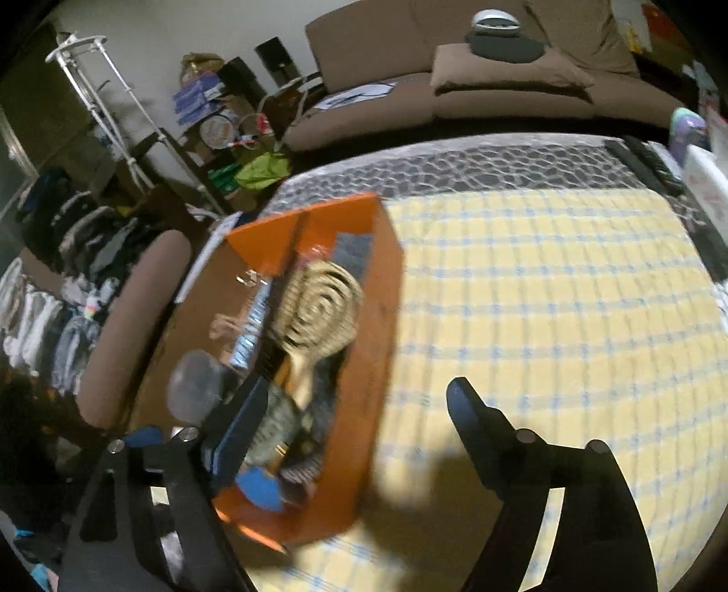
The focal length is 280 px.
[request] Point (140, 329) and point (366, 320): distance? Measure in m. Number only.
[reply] 0.796
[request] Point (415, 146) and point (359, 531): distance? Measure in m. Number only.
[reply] 0.601
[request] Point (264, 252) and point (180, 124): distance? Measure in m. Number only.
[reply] 1.719
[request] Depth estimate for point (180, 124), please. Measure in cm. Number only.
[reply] 125.2
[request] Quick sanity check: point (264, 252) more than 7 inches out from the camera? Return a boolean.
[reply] true
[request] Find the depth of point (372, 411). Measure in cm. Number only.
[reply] 20.2
